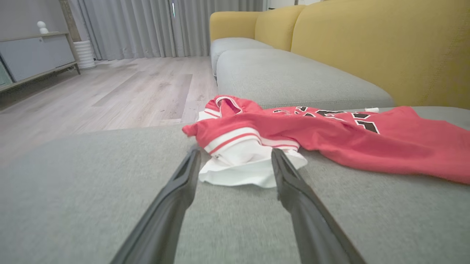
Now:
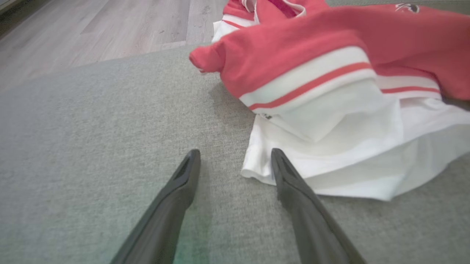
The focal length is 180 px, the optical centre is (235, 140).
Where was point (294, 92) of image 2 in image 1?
[224, 144]
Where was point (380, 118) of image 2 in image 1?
[264, 156]
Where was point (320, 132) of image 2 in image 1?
[238, 162]
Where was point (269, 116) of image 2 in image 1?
[217, 156]
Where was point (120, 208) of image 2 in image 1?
[136, 195]
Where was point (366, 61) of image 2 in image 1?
[254, 132]
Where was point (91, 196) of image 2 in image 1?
[120, 191]
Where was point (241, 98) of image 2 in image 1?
[204, 148]
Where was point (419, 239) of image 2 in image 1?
[276, 205]
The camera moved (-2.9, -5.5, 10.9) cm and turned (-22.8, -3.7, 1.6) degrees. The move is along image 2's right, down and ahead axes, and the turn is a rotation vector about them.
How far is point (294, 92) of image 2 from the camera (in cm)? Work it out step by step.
Same point in image 1: (224, 144)
Lens distortion: small
Without the rotation = (224, 144) rotated by (22.8, 3.7, -1.6) degrees = (234, 69)
Disparity in x = 234 - 294 = -60 px
Pixels from centre = 234 - 235 = -1 px
Depth = (focal length * move right - pixels from centre * move ahead) / disparity = (180 * (-2.9) - (-1) * 10.9) / (-60) = (-522 - (-10.9)) / (-60) = -511.1 / (-60) = 8.5 cm
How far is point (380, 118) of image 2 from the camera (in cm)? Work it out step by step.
Same point in image 1: (264, 156)
Lens distortion: small
Without the rotation = (264, 156) rotated by (22.8, 3.7, -1.6) degrees = (277, 81)
Disparity in x = 277 - 380 = -103 px
Pixels from centre = 277 - 235 = 42 px
Depth = (focal length * move right - pixels from centre * move ahead) / disparity = (180 * (-2.9) - 42 * 10.9) / (-103) = (-522 - 457.8) / (-103) = -979.8 / (-103) = 9.5 cm
